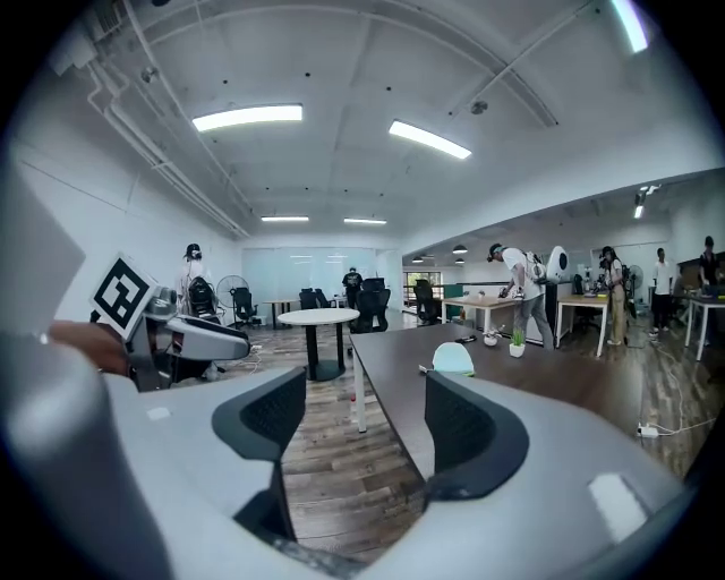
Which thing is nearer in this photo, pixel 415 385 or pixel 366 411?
pixel 415 385

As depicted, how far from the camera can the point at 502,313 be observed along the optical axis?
2.237m

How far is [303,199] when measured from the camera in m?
4.496

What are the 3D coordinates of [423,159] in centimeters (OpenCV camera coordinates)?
(121.6, -272.8, 303.9)

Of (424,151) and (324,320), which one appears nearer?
(324,320)

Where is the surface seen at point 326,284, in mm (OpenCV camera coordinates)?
(-1211, -73, 5212)

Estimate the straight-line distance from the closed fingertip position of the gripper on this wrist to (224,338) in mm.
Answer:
160

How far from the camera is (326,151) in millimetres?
2754

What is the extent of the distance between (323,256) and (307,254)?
0.499 meters

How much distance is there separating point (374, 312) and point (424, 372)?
1.781 meters

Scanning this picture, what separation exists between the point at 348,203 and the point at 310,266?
7.439 feet

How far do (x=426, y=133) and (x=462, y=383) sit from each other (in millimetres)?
2408

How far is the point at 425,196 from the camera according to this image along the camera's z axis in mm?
4312

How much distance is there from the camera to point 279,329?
4.067 m

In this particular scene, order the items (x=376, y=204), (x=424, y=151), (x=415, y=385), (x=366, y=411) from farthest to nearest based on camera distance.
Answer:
(x=376, y=204), (x=424, y=151), (x=366, y=411), (x=415, y=385)

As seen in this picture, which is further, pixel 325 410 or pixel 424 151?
pixel 424 151

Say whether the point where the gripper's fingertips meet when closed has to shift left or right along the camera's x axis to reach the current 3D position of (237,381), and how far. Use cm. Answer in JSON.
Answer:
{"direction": "left", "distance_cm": 5.0}

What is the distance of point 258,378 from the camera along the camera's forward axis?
6.6cm

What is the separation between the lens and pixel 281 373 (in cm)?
7.7

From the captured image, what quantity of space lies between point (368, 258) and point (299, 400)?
5577 mm

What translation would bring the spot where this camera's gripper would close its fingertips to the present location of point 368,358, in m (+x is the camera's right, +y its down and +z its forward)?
(0.019, 0.257, 0.602)

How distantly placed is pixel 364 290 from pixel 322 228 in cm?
381.6

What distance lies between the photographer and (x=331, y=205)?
4911 mm

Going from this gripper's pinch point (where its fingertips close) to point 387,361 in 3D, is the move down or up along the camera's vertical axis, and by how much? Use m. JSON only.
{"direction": "down", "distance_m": 0.253}

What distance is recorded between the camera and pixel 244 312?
4.029 m

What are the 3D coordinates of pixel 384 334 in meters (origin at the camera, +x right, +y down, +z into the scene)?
(0.118, 0.301, 1.057)

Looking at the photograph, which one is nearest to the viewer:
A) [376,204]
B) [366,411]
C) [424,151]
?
[366,411]
